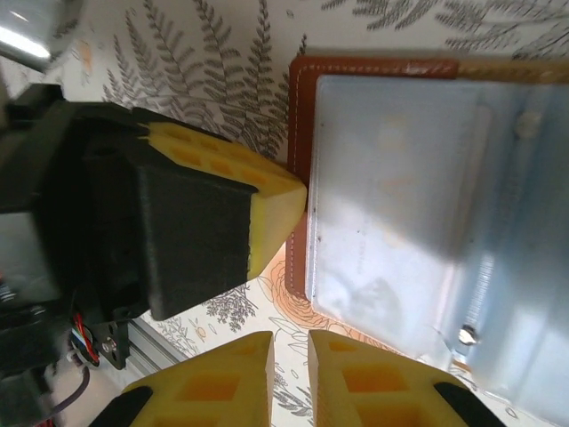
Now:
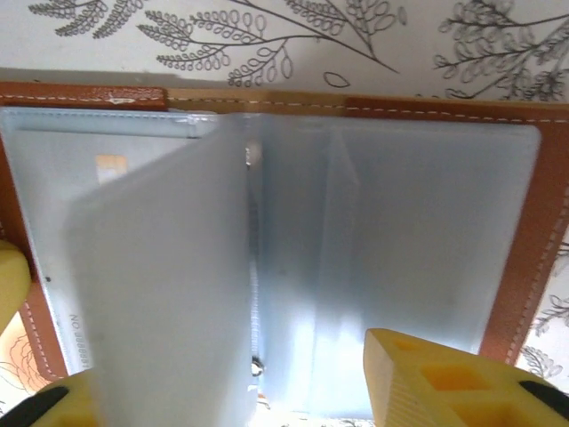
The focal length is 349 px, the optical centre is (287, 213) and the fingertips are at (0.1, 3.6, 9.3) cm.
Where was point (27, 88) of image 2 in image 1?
[343, 61]
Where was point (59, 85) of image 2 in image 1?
[367, 59]
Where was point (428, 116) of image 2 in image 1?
out of view
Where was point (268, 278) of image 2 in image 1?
[513, 249]
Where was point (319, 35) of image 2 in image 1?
out of view
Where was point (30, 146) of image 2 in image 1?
[335, 104]
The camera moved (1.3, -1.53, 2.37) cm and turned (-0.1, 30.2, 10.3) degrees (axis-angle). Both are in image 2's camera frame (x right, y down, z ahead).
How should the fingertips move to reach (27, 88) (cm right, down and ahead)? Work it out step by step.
Same point in image 1: (343, 61)
Lens distortion: small
Without the rotation = (343, 61) rotated by (0.1, -30.2, -10.3) degrees = (121, 58)
Shift in x = 121 - 27 = 94 px
Pixels from centre = 121 - 287 = -166 px
Depth = (focal length * move right - pixels from centre * move ahead) / shift = (349 * 1.3 - (-166) * 2.37) / 94 = (453.7 - (-393.42)) / 94 = 847.12 / 94 = 9.0 cm
Right of the camera = (x - centre x) * depth / focal length = (27 - 287) * 9.0 / 349 = -6.7 cm
Down from the camera = (y - centre y) * depth / focal length = (88 - 213) * 9.0 / 349 = -3.2 cm
From the fingertips = (right, down, depth) - fingertips = (-6.7, -3.2, 9.0) - (0.1, 3.6, 9.3) = (-6.8, -6.8, -0.3) cm
Would closing now pinch that exact spot? no
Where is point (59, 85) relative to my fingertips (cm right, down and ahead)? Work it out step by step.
Same point in image 1: (367, 59)
Lens distortion: small
Without the rotation = (367, 59) rotated by (0.1, -30.2, -10.3) degrees = (148, 57)
Shift in x = 148 - 59 = 89 px
Pixels from centre = 148 - 287 = -139 px
Depth = (focal length * move right - pixels from centre * move ahead) / shift = (349 * 1.3 - (-139) * 2.37) / 89 = (453.7 - (-329.43)) / 89 = 783.13 / 89 = 8.8 cm
Right of the camera = (x - centre x) * depth / focal length = (59 - 287) * 8.8 / 349 = -5.7 cm
Down from the camera = (y - centre y) * depth / focal length = (85 - 213) * 8.8 / 349 = -3.2 cm
From the fingertips = (right, down, depth) - fingertips = (-5.7, -3.2, 8.8) - (0.1, 3.6, 9.3) = (-5.8, -6.8, -0.5) cm
Would closing now pinch that exact spot? no
